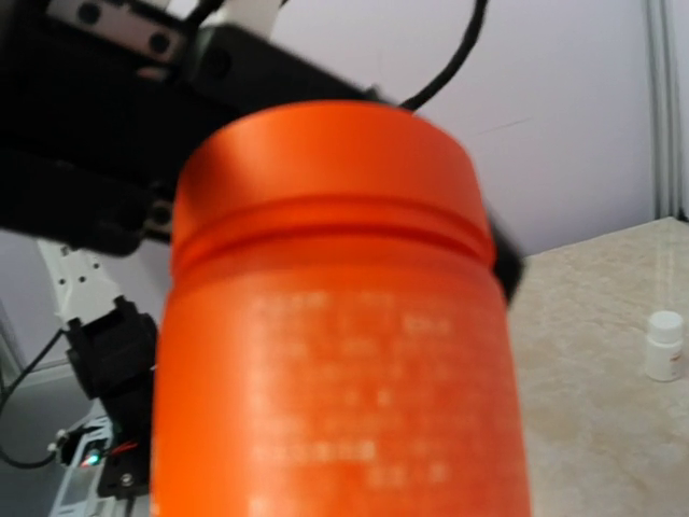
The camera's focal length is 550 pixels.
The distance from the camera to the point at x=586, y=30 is 697 mm.
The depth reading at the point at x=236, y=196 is 68 mm.
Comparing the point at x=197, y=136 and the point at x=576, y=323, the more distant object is the point at x=576, y=323.
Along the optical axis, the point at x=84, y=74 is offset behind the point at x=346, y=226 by 64 mm.
